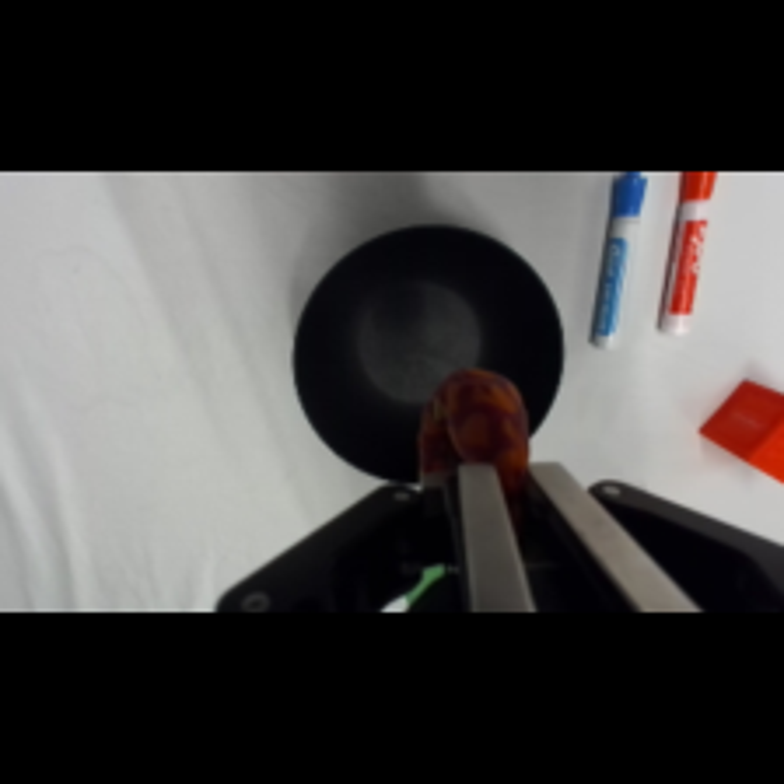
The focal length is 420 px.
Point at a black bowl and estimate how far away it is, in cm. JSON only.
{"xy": [411, 309], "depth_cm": 31.7}
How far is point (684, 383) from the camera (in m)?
0.345
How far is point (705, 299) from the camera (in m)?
0.324
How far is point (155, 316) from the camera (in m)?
0.317
